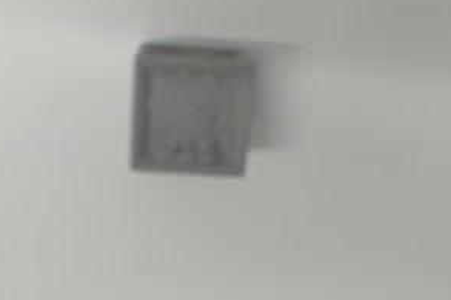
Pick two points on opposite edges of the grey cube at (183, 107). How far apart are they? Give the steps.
Real size ≈ 5.3 cm
Opposite edges: (134, 105), (250, 112)
Apparent size = sqrt((250 - 134)^2 + (112 - 105)^2) = 116 px
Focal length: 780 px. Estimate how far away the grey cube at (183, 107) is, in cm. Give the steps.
Distance = focal length * real size / apparent size = 780 * 5.3 / 116 = 35.6 cm
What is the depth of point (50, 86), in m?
0.41
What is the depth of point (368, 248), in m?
0.43
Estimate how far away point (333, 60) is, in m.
0.40
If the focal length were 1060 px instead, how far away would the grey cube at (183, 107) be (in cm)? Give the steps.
Distance = focal length * real size / apparent size = 1060 * 5.3 / 116 = 48.4 cm
